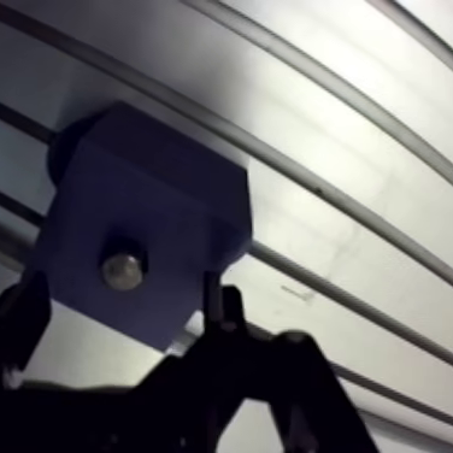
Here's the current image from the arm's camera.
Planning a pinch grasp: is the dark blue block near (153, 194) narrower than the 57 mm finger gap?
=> no
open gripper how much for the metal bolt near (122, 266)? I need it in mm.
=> roughly 16 mm
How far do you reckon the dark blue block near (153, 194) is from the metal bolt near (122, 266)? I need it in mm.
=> roughly 30 mm
